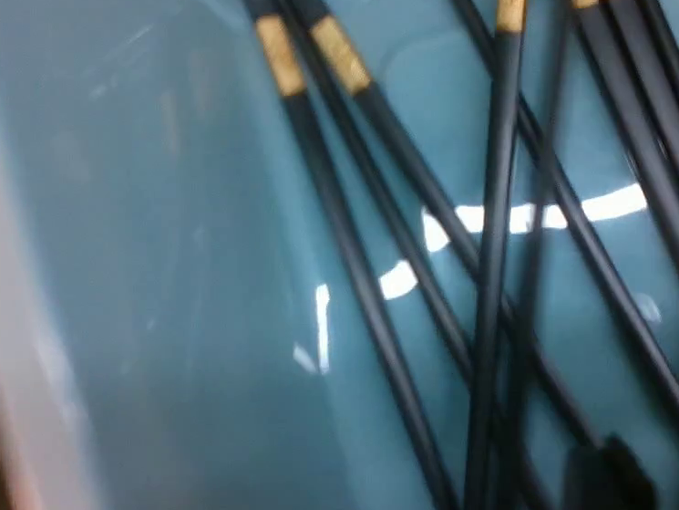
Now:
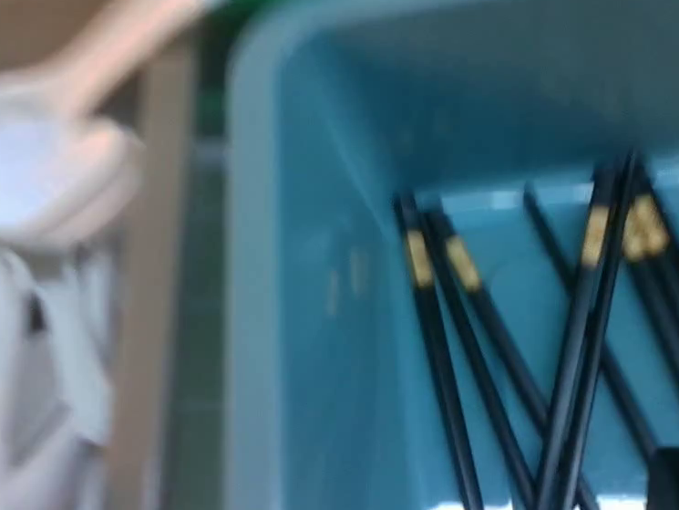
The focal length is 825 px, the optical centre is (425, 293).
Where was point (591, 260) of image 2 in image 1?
[514, 17]
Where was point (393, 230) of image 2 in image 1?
[240, 14]
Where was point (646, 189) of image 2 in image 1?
out of view
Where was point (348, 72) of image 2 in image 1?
out of view
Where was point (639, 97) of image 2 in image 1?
out of view
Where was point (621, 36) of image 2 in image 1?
out of view
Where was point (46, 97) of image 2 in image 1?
out of view
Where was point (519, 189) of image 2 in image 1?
out of view
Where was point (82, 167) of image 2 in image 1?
out of view
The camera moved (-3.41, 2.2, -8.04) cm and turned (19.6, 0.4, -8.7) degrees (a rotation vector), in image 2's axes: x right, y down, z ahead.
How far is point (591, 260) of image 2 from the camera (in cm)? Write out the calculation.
In image 1: (514, 17)
Lens distortion: small
Without the rotation = (514, 17) rotated by (-19.6, -0.4, 8.7) degrees = (522, 323)
Parallax in x = 522 - 591 = -69 px
Pixels from centre = 522 - 425 = 97 px
Depth = (focal length · move right - pixels from centre · move ahead) / parallax = (825 · (-3.41) - 97 · (-8.04)) / (-69) = (-2813.25 - (-779.88)) / (-69) = -2033.37 / (-69) = 29.5 cm
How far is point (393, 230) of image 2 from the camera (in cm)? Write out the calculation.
In image 1: (240, 14)
Lens distortion: small
Without the rotation = (240, 14) rotated by (-19.6, -0.4, 8.7) degrees = (266, 282)
Parallax in x = 266 - 393 = -127 px
Pixels from centre = 266 - 425 = -159 px
Depth = (focal length · move right - pixels from centre · move ahead) / parallax = (825 · (-3.41) - (-159) · (-8.04)) / (-127) = (-2813.25 - 1278.36) / (-127) = -4091.61 / (-127) = 32.2 cm
